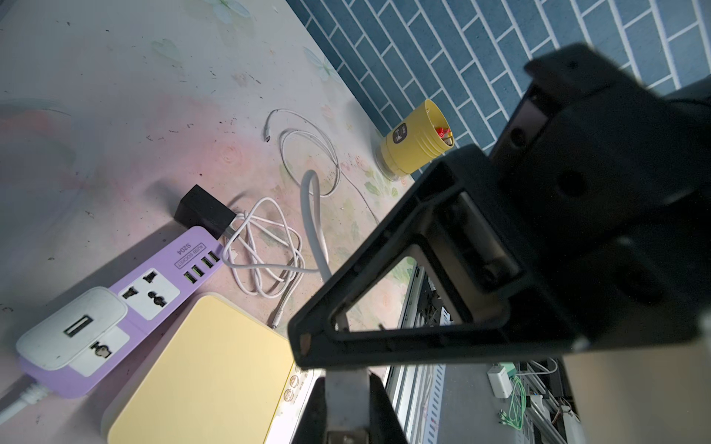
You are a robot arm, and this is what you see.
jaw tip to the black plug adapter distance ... 23.9 cm
